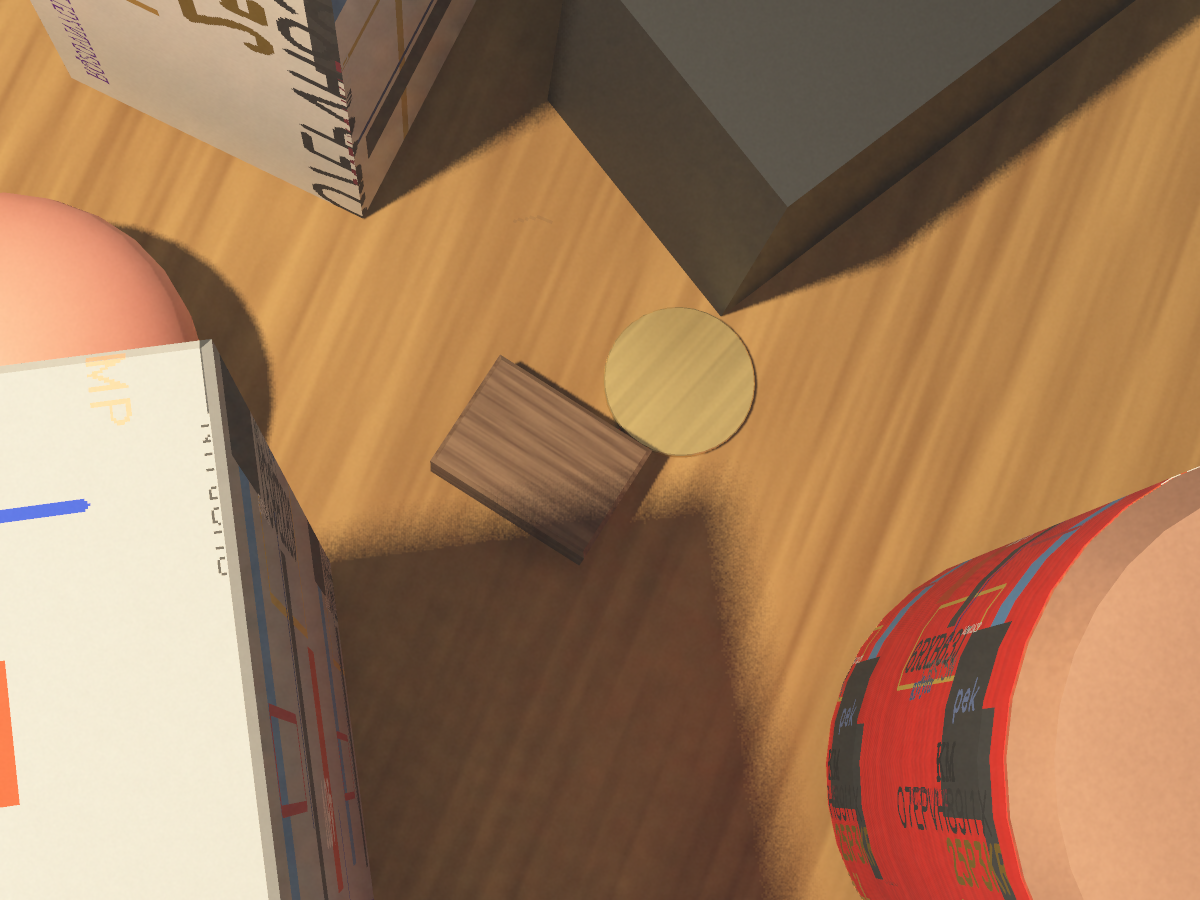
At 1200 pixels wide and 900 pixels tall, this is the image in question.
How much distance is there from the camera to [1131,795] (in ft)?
0.685

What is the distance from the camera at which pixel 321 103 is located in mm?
274

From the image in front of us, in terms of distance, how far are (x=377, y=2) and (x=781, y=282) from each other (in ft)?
0.321

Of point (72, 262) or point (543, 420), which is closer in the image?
point (72, 262)

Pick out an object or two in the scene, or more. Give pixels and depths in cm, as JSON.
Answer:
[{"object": "coin", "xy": [679, 382], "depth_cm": 32.3}]

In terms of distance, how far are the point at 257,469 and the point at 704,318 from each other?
152 mm

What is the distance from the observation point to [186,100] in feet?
1.001

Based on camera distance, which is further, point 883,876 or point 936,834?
point 883,876

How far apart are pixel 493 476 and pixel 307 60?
0.077 meters

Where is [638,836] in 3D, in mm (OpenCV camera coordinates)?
(6, 61, 312)

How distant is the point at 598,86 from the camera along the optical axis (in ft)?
0.989

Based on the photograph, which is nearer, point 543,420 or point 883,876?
point 883,876

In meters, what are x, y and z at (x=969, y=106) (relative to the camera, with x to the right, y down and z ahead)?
(0.058, -0.054, 0.309)

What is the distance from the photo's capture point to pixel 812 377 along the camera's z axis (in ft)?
1.073

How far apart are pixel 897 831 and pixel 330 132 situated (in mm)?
127

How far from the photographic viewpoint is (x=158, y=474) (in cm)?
15.0

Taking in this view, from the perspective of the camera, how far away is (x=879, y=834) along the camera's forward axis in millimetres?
277

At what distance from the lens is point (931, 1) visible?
0.270m
